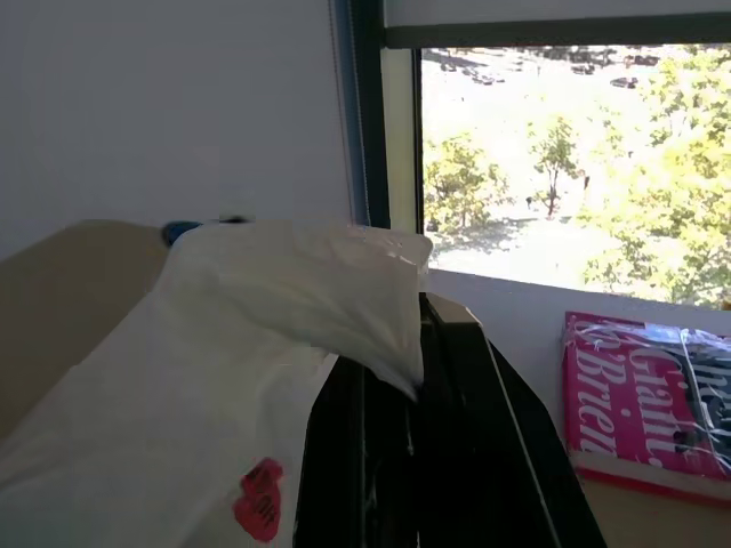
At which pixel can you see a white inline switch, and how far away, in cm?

I can't see the white inline switch here.

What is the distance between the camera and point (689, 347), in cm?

The camera is 36.7 cm from point (689, 347).

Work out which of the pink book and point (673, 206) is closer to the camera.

It's the pink book.

